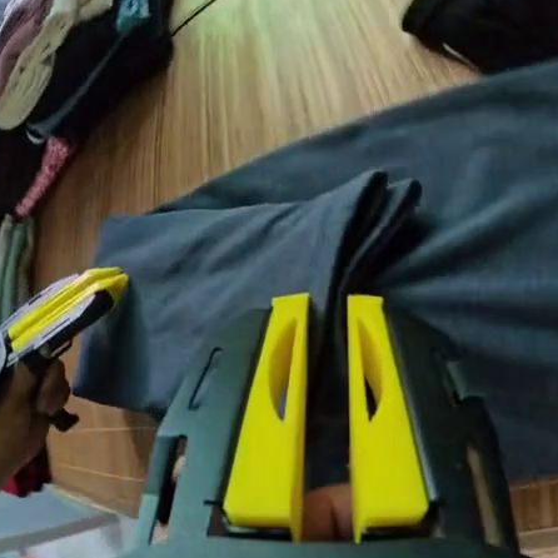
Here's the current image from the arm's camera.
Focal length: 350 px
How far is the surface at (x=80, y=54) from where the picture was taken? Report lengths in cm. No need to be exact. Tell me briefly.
About 49 cm.
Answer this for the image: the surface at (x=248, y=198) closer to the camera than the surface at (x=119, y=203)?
Yep.
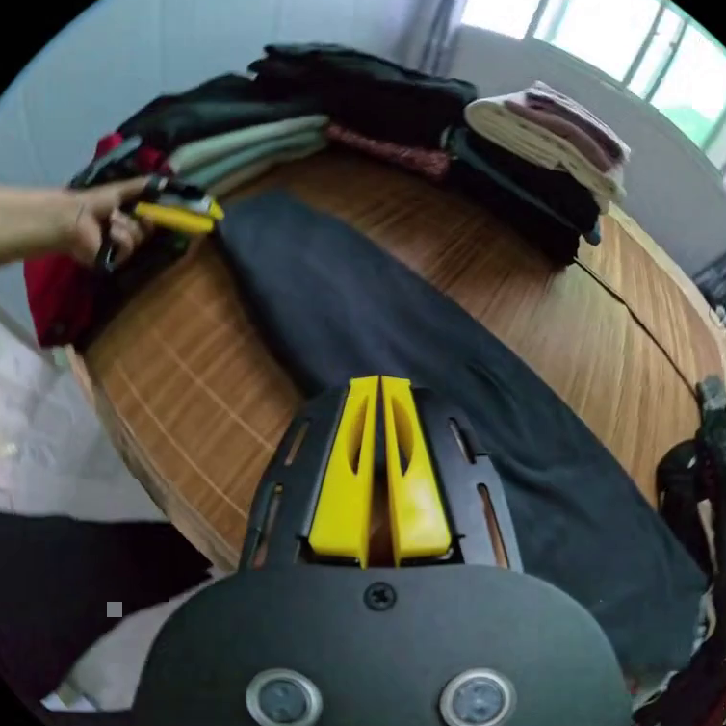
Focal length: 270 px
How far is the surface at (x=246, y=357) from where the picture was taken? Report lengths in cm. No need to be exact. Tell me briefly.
About 31 cm.
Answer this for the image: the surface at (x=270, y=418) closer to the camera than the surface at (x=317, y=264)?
Yep.
